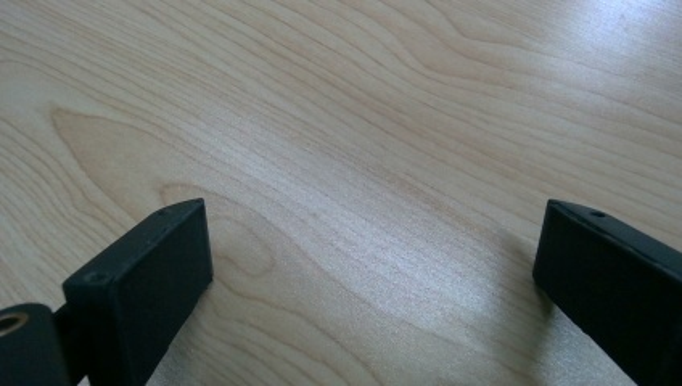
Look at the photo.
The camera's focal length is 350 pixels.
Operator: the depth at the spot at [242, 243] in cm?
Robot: approx. 10.6 cm
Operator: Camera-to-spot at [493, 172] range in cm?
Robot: approx. 11.8 cm
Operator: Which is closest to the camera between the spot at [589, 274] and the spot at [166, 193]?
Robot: the spot at [589, 274]
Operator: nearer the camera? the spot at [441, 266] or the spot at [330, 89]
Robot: the spot at [441, 266]
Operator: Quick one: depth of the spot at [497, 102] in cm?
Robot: approx. 13.3 cm
